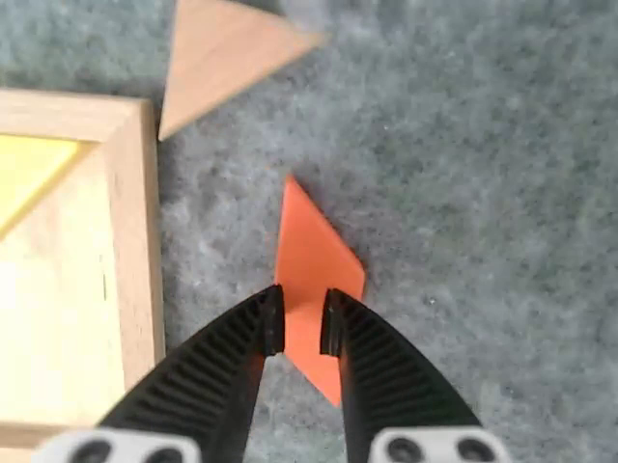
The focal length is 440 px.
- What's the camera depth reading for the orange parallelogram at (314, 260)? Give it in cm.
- Roughly 12.3 cm.
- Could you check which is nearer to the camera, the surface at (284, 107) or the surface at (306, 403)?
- The surface at (284, 107) is closest.
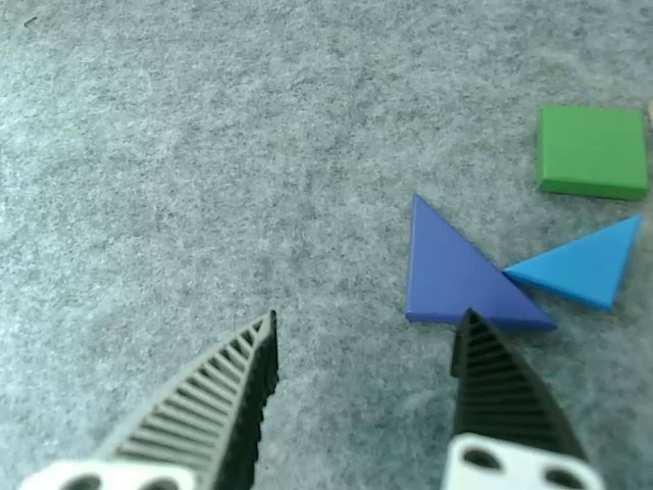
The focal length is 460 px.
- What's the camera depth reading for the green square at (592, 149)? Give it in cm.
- Roughly 14.7 cm.
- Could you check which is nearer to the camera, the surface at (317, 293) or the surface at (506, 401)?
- The surface at (506, 401) is closest.
